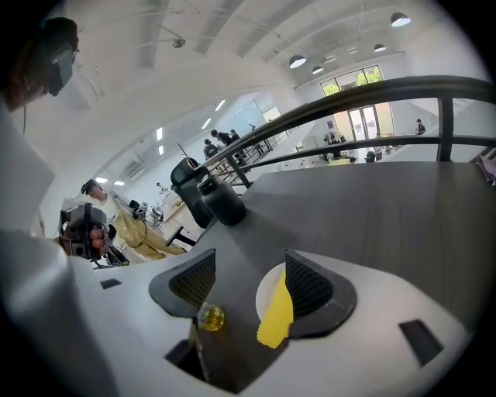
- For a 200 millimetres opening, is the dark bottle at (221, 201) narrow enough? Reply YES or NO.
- YES.
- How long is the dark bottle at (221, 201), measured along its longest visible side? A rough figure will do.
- 219 millimetres.
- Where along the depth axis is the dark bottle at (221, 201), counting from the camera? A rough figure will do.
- 431 millimetres.
